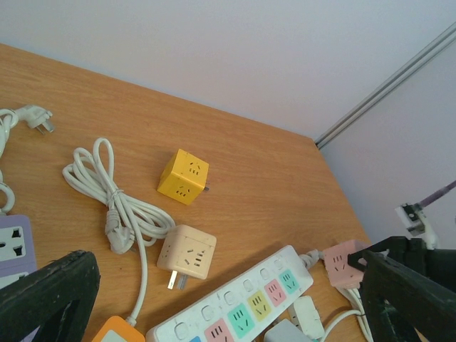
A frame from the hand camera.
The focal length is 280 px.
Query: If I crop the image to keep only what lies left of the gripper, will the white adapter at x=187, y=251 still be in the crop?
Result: yes
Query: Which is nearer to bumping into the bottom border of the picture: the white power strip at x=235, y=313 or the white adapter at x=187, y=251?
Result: the white power strip
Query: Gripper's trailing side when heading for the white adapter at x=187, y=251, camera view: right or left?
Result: right
